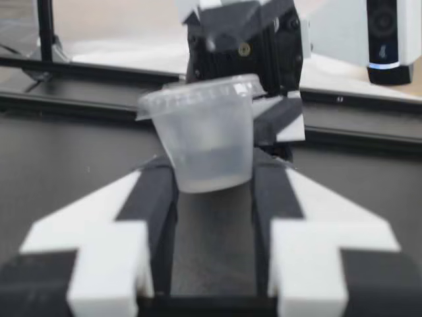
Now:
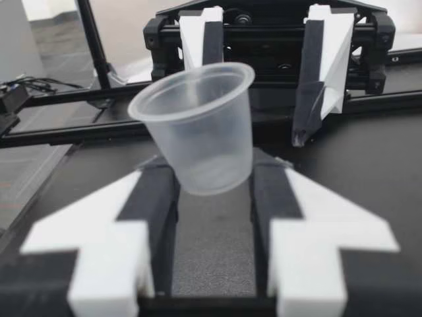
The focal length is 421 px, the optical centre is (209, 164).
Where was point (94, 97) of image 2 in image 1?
[32, 67]
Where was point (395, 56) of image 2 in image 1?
[340, 96]
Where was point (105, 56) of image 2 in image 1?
[54, 27]
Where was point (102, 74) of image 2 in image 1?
[46, 45]
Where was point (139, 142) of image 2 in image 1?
[73, 124]
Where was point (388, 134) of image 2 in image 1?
[324, 167]
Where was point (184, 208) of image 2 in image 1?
hidden
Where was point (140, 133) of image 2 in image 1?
[77, 114]
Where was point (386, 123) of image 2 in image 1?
[323, 157]
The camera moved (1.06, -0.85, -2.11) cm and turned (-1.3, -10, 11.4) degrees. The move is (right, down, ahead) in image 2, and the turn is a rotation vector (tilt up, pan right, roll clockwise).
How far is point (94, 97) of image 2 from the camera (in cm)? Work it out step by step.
In image 1: (32, 67)
Lens distortion: small
Corrected for the turn = (32, 67) rotated by (1.3, 10, -11.4) degrees = (97, 91)
Shift in y = 91 − 97 = -6 px, too small to triangulate
Depth by eye ≈ 83.5 cm
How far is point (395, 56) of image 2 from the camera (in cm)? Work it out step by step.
In image 1: (340, 96)
Lens distortion: small
Corrected for the turn = (340, 96) rotated by (1.3, 10, -11.4) degrees = (408, 47)
Shift in x = 408 − 395 = 13 px
Pixels from centre = 408 − 209 = 199 px
Depth = (focal length × move right − pixels from centre × move ahead) ÷ shift = (421 × 1.06 − 199 × (-2.11)) ÷ 13 = (446.26 − (-419.89)) ÷ 13 = 866.15 ÷ 13 = 66.6 cm
